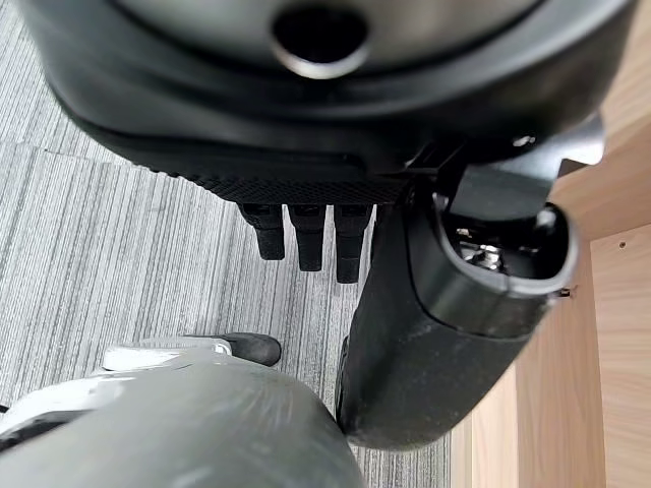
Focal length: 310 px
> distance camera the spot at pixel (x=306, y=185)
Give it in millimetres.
77
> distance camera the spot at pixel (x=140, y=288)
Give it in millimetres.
527
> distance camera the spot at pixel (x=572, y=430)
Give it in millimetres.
516
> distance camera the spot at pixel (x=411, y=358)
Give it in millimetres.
69
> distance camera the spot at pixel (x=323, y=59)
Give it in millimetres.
46
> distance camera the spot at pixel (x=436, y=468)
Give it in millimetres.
576
